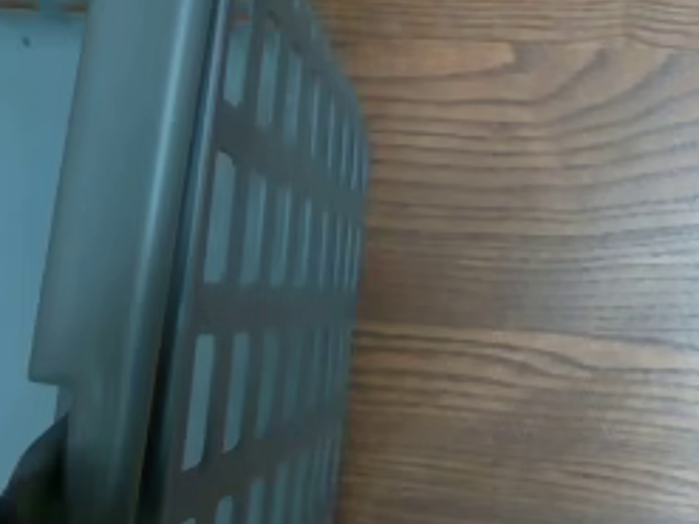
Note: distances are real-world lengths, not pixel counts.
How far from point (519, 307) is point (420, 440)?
6.8cm

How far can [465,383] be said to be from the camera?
0.379 metres

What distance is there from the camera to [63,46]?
0.407 metres

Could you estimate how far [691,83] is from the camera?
363 millimetres

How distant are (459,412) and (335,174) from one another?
125mm

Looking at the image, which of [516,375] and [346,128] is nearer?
[346,128]

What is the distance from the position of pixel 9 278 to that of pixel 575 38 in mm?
256

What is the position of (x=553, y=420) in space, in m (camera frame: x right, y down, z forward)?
(0.083, 0.064, 0.369)

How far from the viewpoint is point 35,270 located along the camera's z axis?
1.330 feet

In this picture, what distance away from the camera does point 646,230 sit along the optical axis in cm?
36.4

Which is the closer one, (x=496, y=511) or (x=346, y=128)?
(x=346, y=128)

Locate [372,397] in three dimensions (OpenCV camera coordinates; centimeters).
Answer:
(1.1, 5.6, 38.8)

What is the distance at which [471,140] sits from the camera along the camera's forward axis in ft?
1.263

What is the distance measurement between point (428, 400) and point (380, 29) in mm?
160

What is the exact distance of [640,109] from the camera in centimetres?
36.8

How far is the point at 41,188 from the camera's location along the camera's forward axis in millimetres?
406

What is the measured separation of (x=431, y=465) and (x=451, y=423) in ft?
0.063

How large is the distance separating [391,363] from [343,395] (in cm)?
2.8

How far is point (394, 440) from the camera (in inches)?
15.15

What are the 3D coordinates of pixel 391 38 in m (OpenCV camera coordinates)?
(0.019, -0.097, 0.397)
